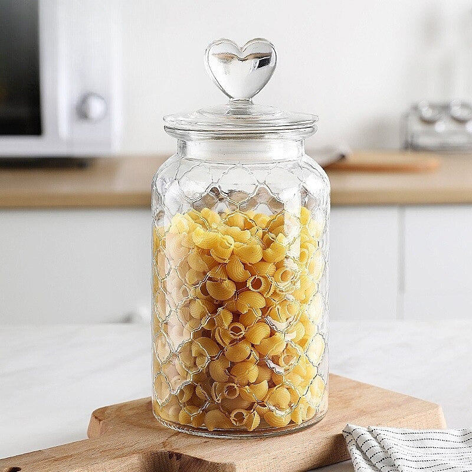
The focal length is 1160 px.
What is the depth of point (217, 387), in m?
0.74
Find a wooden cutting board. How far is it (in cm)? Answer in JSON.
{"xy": [386, 161], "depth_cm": 172.4}
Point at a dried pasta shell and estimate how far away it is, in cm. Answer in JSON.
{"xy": [220, 289], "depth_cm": 72.9}
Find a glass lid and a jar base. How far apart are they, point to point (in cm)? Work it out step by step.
Glass lid: pixel (241, 94), depth ≈ 77.0 cm
Jar base: pixel (239, 432), depth ≈ 74.7 cm
Offset in the image plane ≈ 22.0 cm
Depth offset = 77.0 − 74.7 = 2.3 cm
Straight-line distance = √(offset in the image plane² + depth offset²) = √(22.0² + 2.3²) = 22.1 cm
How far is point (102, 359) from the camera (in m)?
0.98
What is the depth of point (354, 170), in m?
1.73
